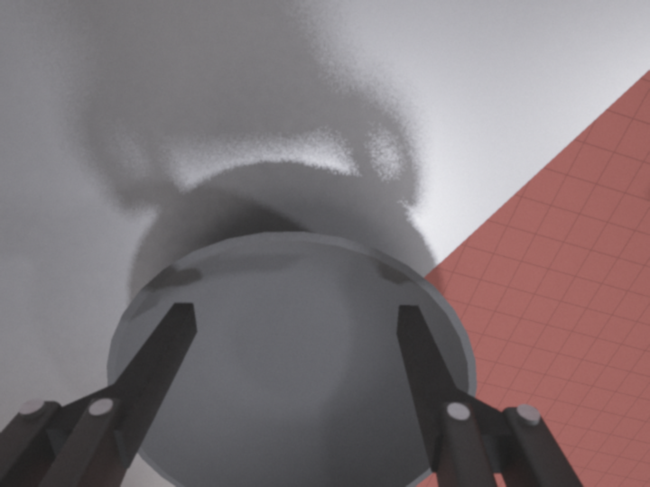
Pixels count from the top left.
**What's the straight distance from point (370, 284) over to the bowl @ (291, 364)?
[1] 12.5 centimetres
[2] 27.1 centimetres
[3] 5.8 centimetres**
[3] 5.8 centimetres

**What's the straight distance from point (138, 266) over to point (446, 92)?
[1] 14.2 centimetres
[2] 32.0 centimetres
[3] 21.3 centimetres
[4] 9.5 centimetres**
[1] 14.2 centimetres

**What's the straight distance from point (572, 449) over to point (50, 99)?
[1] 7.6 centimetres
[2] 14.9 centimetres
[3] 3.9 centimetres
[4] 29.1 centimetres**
[4] 29.1 centimetres

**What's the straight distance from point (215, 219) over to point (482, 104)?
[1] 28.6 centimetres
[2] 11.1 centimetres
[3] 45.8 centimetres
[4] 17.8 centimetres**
[2] 11.1 centimetres

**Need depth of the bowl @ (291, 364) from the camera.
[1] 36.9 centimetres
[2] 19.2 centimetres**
[2] 19.2 centimetres

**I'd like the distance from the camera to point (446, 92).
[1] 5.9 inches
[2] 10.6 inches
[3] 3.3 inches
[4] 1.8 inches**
[1] 5.9 inches

